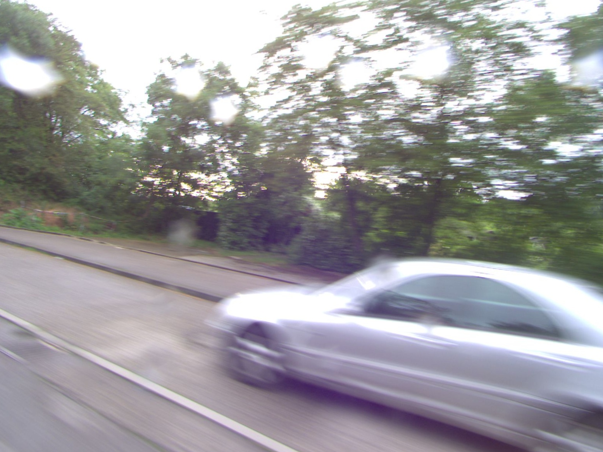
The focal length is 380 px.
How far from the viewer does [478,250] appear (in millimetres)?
13721

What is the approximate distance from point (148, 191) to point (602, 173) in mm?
20818

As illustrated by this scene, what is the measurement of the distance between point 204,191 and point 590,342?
927 inches

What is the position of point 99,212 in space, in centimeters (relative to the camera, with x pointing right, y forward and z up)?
(-1219, 2302, 81)

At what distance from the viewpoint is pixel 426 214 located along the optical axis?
48.8 ft

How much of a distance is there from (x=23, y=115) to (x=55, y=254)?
54.3 feet

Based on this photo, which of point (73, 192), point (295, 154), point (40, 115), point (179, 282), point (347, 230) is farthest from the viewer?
point (40, 115)

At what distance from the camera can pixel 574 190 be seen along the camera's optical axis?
39.9 ft

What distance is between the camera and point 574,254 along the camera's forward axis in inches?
492

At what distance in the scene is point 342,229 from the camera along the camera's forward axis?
1676 cm

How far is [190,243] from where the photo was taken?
72.7 ft

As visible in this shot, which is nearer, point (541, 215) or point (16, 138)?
point (541, 215)

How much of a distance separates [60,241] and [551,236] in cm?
1720

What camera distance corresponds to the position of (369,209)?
15818 millimetres

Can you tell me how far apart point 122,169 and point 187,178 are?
15.5 feet

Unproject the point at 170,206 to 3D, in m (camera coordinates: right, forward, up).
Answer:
(-7.58, 22.17, 1.09)

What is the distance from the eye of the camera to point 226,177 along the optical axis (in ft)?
71.1

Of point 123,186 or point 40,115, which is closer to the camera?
point 123,186

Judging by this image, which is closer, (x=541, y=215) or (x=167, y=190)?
(x=541, y=215)

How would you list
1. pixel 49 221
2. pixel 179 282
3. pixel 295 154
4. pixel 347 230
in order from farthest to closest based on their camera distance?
pixel 49 221
pixel 347 230
pixel 295 154
pixel 179 282

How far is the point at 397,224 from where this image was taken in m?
16.2

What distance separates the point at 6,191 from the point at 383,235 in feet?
63.0

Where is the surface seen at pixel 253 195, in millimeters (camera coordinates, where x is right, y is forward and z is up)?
(-2535, 20155, 1557)
